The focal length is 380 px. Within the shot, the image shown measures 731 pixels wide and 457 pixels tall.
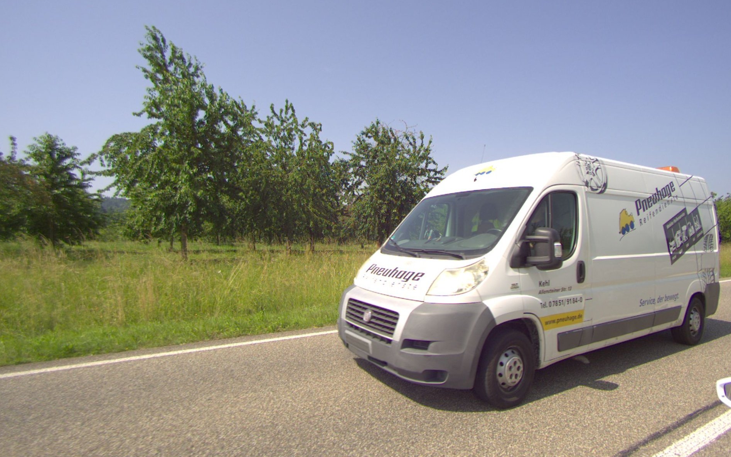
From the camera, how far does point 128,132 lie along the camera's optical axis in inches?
624

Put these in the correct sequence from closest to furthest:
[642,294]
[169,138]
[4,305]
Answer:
[642,294]
[4,305]
[169,138]

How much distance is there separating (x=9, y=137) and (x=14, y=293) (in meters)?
10.8

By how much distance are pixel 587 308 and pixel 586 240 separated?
0.71 meters

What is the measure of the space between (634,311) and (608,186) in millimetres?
1481

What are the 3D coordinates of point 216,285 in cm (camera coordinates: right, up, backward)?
(-344, -125, -873)

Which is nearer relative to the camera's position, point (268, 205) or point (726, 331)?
point (726, 331)

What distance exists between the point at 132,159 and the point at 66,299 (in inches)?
386

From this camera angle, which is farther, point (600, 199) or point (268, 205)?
point (268, 205)

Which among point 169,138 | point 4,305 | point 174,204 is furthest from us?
point 174,204

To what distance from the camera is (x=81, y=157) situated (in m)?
15.2

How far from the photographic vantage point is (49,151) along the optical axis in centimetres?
1725

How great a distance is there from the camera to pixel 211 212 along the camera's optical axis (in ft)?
46.5

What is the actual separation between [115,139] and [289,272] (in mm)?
11138

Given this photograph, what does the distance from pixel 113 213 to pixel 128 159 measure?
1427 centimetres

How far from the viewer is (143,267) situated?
8.77 meters

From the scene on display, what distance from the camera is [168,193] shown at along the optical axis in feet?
45.4

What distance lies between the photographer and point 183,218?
14.2 metres

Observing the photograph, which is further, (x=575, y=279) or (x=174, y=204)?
(x=174, y=204)

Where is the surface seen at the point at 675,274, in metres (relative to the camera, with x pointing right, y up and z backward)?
(4.26, -0.61, -5.19)

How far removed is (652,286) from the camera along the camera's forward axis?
478 cm

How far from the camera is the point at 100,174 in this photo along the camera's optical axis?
15.8 m

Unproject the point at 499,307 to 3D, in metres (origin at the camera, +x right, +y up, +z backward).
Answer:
(1.38, -0.78, -3.88)
